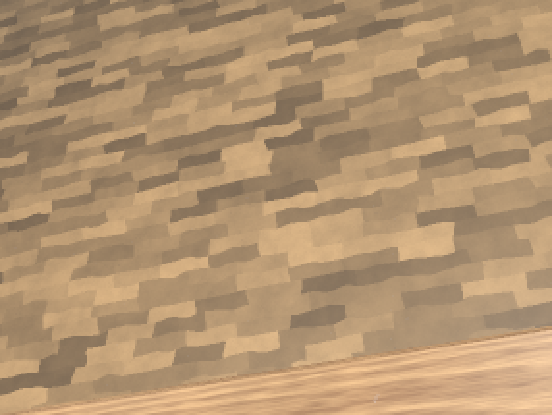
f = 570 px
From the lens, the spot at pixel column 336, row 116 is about 124.0 cm away.
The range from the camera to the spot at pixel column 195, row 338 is 108.1 cm.
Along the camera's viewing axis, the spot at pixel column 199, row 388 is 21.4 cm out.
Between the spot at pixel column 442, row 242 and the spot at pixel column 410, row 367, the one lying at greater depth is the spot at pixel column 442, row 242.
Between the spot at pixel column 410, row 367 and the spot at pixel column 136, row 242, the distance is 110.9 cm.
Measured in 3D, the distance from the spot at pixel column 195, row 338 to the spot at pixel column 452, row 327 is 47.8 cm.
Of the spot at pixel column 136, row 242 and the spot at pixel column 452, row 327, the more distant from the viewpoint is the spot at pixel column 136, row 242.
